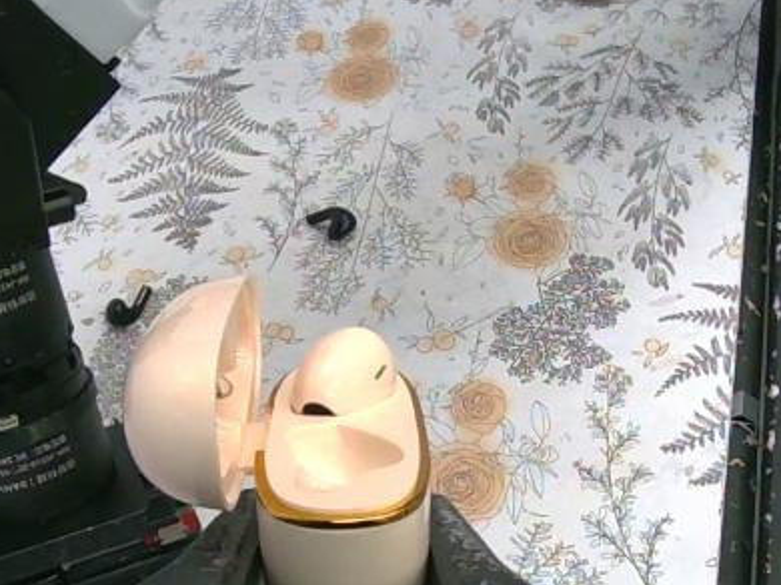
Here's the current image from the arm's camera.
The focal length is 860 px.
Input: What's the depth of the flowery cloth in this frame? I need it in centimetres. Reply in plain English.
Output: The distance between the lens and the flowery cloth is 54.3 centimeters.
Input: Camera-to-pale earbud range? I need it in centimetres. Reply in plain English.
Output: From the viewpoint of this photo, the pale earbud is 12.5 centimeters away.
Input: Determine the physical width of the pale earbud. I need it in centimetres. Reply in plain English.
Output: In reality, the pale earbud is 1.5 centimeters wide.
